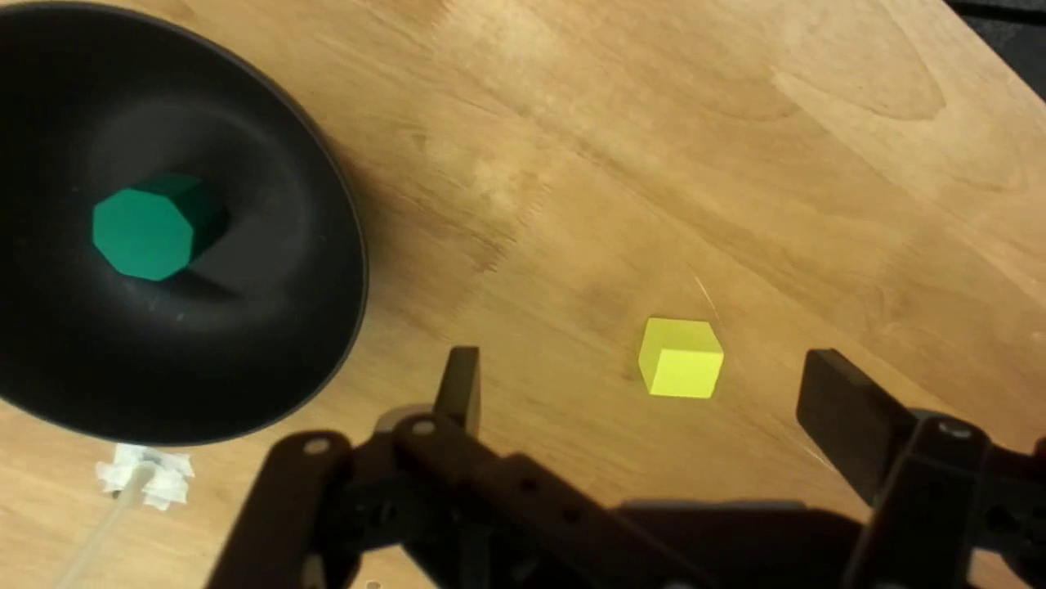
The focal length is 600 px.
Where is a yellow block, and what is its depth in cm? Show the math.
Pixel: (681, 361)
Edge pixels: (639, 355), (722, 361)
Apparent span = √((722 − 639)² + (361 − 355)²) = 83 px
True span ≈ 4.3 cm
Distance = focal length × true span / apparent span = 600 × 4.3 / 83 = 31.1 cm
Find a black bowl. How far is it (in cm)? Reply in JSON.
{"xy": [274, 356], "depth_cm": 28.4}
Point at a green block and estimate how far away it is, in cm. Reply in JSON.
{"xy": [149, 229], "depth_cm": 24.2}
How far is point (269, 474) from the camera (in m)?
0.10
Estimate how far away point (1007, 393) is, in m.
0.38
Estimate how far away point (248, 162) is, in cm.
27.2
